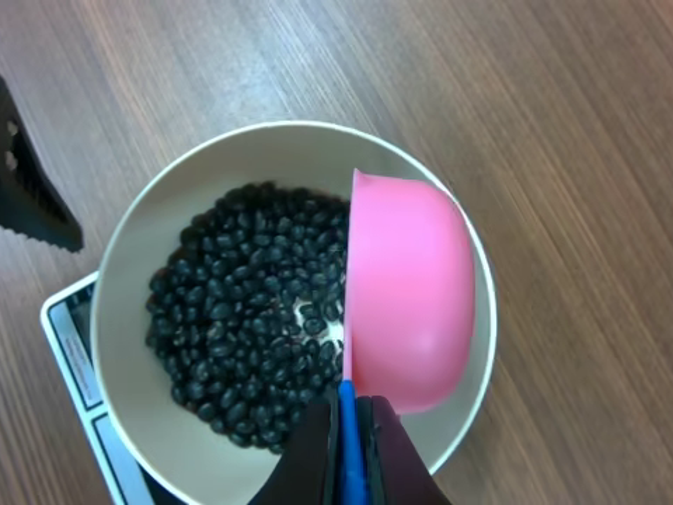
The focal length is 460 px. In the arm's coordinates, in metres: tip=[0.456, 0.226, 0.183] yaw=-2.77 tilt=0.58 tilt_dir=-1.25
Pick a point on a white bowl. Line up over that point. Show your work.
White bowl: pixel (119, 267)
Where the gripper would land: (344, 359)
Gap right in the picture ~ -0.099 m
Gap up in the picture ~ 0.043 m
Picture right, in the arm's axes = (cos(yaw), sin(yaw)) = (cos(-2.77), sin(-2.77)) = (-0.932, -0.363)
Picture up, in the arm's axes = (-sin(yaw), cos(yaw)) = (0.363, -0.932)
Move = gap right * picture right + gap up * picture up = -0.099 * (-0.932, -0.363) + 0.043 * (0.363, -0.932) = (0.108, -0.004) m
New position = tip + move = (0.456, 0.226) + (0.108, -0.004) = (0.564, 0.222) m
Distance to move = sqrt(0.108**2 + (-0.004)**2) = 0.108 m
Lined up before the move (within 0.02 m)? 0.108 >= 0.02, so no
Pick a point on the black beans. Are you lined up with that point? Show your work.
Black beans: pixel (246, 316)
Where the gripper would land: (344, 359)
Gap right in the picture ~ -0.051 m
Gap up in the picture ~ 0.022 m
Picture right, in the arm's axes = (cos(yaw), sin(yaw)) = (cos(-2.77), sin(-2.77)) = (-0.932, -0.363)
Picture up, in the arm's axes = (-sin(yaw), cos(yaw)) = (0.363, -0.932)
Move = gap right * picture right + gap up * picture up = -0.051 * (-0.932, -0.363) + 0.022 * (0.363, -0.932) = (0.056, -0.002) m
New position = tip + move = (0.456, 0.226) + (0.056, -0.002) = (0.512, 0.224) m
Distance to move = sqrt(0.056**2 + (-0.002)**2) = 0.056 m
Lined up (within 0.02 m)? 0.056 >= 0.02, so no
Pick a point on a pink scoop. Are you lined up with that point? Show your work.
Pink scoop: pixel (412, 286)
Where the gripper would land: (344, 359)
Gap right in the picture ~ 0.017 m
Gap up in the picture ~ 0.030 m
Picture right, in the arm's axes = (cos(yaw), sin(yaw)) = (cos(-2.77), sin(-2.77)) = (-0.932, -0.363)
Picture up, in the arm's axes = (-sin(yaw), cos(yaw)) = (0.363, -0.932)
Move = gap right * picture right + gap up * picture up = 0.017 * (-0.932, -0.363) + 0.030 * (0.363, -0.932) = (-0.005, -0.034) m
New position = tip + move = (0.456, 0.226) + (-0.005, -0.034) = (0.451, 0.192) m
Distance to move = sqrt((-0.005)**2 + (-0.034)**2) = 0.034 m
Lined up (within 0.02 m)? 0.034 >= 0.02, so no
